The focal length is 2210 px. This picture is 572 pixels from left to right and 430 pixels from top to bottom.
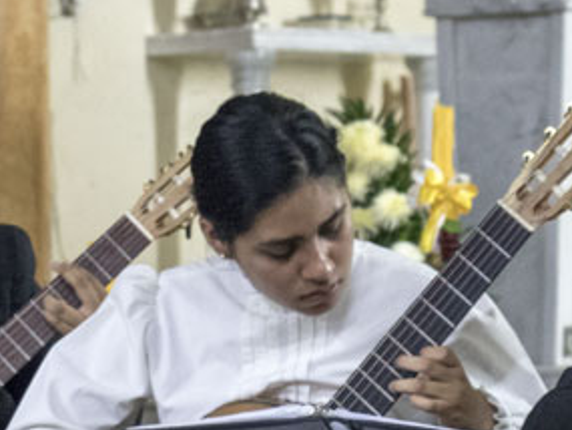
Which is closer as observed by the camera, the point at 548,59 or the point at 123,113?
the point at 548,59

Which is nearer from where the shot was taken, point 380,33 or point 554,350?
point 554,350

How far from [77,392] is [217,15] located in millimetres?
4323

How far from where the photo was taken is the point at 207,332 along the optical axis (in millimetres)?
3521

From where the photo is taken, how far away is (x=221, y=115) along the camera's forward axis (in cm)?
348

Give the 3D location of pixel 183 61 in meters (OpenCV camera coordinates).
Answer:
(-0.36, -0.54, 7.84)

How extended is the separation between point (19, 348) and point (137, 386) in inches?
12.8

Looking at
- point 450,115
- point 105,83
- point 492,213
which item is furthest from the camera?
point 105,83

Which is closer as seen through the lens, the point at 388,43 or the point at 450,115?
the point at 450,115

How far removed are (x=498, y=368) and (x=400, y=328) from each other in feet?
0.91

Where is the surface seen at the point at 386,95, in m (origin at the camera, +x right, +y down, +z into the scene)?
(0.38, -0.46, 8.55)

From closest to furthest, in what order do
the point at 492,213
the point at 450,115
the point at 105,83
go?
the point at 492,213, the point at 450,115, the point at 105,83

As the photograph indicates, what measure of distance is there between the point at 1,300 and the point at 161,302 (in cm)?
55

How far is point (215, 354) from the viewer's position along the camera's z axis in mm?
3508

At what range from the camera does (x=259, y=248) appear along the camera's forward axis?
3.39 m

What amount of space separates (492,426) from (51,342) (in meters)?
0.91

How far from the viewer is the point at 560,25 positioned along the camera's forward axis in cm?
527

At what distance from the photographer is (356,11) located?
28.2ft

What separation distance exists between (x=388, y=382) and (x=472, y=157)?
232 cm

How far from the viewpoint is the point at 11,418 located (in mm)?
3824

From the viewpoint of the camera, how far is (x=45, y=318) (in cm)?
377

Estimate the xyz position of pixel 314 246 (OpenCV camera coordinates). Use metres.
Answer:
(0.04, 0.05, 3.36)

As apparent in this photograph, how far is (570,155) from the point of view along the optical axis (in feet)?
10.7
